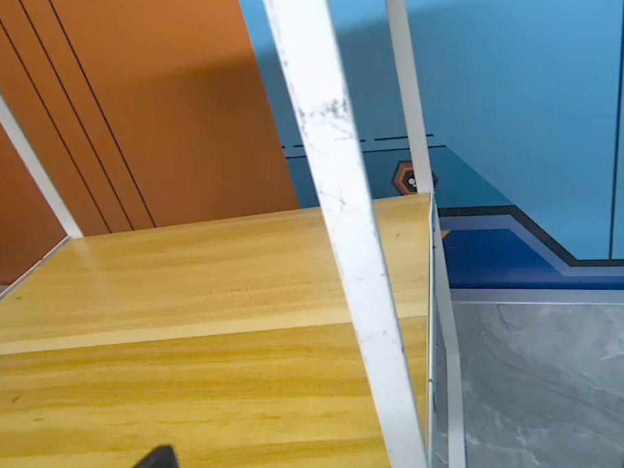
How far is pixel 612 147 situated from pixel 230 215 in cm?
41.3

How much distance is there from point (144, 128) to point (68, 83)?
0.090 m

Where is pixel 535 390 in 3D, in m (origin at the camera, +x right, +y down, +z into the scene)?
(0.180, 0.118, 0.352)

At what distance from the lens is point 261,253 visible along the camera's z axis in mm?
314

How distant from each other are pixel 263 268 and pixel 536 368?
24.2cm

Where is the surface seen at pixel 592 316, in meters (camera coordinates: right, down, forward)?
(0.257, 0.071, 0.387)

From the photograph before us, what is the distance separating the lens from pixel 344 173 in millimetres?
105

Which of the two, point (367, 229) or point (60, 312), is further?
point (60, 312)

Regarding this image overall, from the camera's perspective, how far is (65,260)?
38.1cm

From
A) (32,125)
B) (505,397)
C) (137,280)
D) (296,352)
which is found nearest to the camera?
(296,352)

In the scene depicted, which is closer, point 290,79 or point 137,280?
point 290,79

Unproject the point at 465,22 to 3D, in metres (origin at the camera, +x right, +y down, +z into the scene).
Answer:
(0.128, -0.165, 0.358)

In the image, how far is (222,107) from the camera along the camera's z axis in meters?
0.492

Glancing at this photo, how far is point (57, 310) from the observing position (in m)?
0.324

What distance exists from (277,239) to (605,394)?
0.273m

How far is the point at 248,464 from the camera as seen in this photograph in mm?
189

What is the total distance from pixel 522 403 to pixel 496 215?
6.74 inches

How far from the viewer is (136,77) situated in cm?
51.1

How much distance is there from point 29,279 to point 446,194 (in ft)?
1.126

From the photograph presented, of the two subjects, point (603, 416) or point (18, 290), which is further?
point (18, 290)

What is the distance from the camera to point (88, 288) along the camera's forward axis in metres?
0.338

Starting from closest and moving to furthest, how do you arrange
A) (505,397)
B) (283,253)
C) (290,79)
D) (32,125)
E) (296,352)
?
(290,79) → (296,352) → (283,253) → (505,397) → (32,125)

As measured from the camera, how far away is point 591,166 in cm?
37.8
